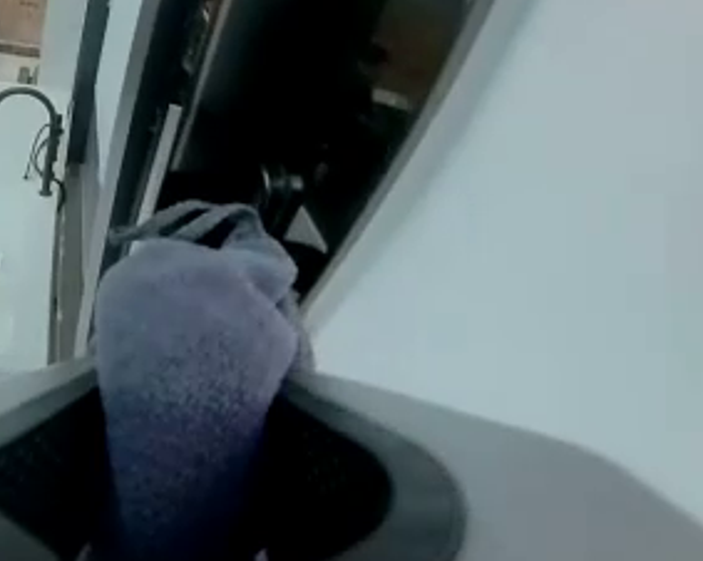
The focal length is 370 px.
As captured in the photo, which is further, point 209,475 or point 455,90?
point 455,90

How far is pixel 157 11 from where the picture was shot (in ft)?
0.440

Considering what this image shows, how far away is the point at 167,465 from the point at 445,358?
0.081 m

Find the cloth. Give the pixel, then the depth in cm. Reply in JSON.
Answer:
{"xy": [190, 403], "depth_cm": 7.6}

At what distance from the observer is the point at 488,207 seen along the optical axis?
10.8cm

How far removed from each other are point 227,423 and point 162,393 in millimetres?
16

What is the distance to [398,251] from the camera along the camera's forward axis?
13.0 cm

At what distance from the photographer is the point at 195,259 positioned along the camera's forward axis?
0.268 feet

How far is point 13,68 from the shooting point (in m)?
1.887

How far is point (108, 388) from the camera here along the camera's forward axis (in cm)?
7.1

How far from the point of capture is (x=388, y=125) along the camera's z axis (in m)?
0.116

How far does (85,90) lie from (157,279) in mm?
1877

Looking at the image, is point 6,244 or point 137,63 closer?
point 137,63

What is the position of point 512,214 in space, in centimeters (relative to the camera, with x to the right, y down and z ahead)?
(4.3, -1.5, 10.3)

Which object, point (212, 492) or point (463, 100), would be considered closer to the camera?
point (212, 492)

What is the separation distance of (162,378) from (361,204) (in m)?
0.083

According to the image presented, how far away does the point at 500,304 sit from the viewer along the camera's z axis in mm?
108

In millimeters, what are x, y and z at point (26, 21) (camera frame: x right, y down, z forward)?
(-2740, -2271, 1924)
